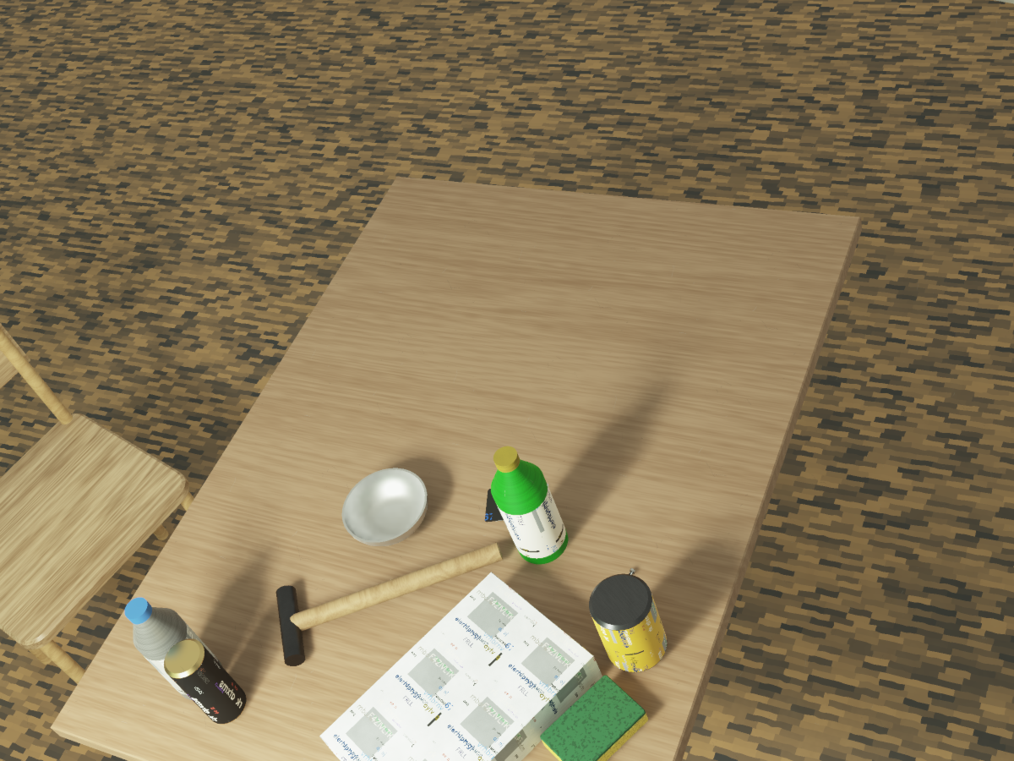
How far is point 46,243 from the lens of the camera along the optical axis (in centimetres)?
403.4

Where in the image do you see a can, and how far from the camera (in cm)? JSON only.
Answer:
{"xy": [628, 622], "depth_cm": 146.0}

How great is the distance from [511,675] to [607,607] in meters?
0.15

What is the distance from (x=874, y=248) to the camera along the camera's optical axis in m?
3.12

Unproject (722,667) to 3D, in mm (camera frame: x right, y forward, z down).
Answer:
(422, 2519, 560)

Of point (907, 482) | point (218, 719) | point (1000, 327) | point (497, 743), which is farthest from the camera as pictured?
point (1000, 327)

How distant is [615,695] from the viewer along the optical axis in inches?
59.09

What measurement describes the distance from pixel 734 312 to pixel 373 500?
0.58 m

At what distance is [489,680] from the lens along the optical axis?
4.994ft

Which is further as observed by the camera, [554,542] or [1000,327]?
[1000,327]

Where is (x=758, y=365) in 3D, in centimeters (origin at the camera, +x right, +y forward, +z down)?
(34.9, 179.1, -2.1)

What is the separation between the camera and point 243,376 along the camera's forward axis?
134.16 inches

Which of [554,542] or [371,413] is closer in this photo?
[554,542]

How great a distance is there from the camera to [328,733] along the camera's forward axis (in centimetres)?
153.3

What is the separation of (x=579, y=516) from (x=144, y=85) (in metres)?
3.32

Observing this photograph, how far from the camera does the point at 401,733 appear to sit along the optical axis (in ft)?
4.95

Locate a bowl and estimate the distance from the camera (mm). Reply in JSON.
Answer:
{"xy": [385, 507], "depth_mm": 1797}

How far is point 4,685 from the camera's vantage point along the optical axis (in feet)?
9.69

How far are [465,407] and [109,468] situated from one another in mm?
1091
